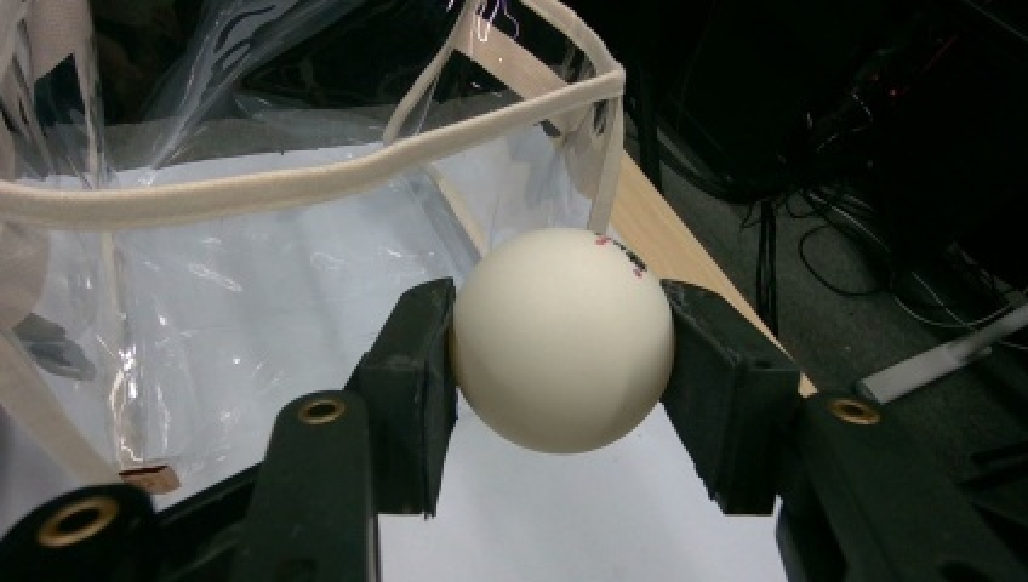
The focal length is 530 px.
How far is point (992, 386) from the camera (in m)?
1.32
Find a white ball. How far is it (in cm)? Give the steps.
Pixel: (561, 338)
Endpoints: (452, 340), (672, 340)
Apparent size = 672 − 452 = 220 px
Physical size ≈ 3.7 cm
Distance = focal length × physical size ÷ apparent size = 530 × 3.7 ÷ 220 = 8.9 cm
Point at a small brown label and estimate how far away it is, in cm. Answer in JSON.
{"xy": [156, 478], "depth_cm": 23.0}
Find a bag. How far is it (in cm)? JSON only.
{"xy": [355, 137], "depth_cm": 42.4}
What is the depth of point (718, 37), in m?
1.32
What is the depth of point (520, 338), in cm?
8.4
